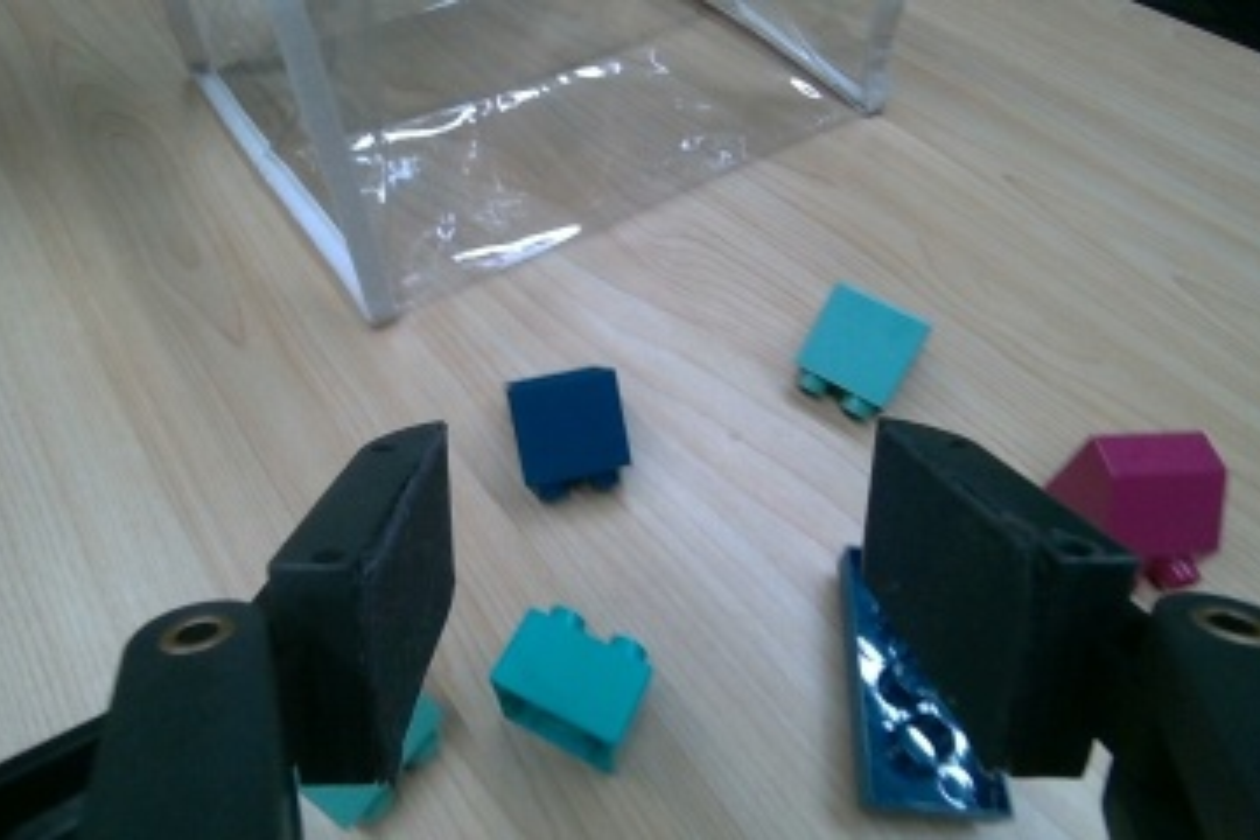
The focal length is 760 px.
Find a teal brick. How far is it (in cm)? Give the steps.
Pixel: (568, 684)
Endpoints: (506, 649), (634, 713)
Span in the image = √((634 - 506)² + (713 - 649)²) = 143 px
Real span ≈ 3.1 cm
Distance from the camera = focal length × real span / span in the image = 760 × 3.1 / 143 = 16.5 cm
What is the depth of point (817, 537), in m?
0.220
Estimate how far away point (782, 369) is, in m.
0.256
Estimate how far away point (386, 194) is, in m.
0.309
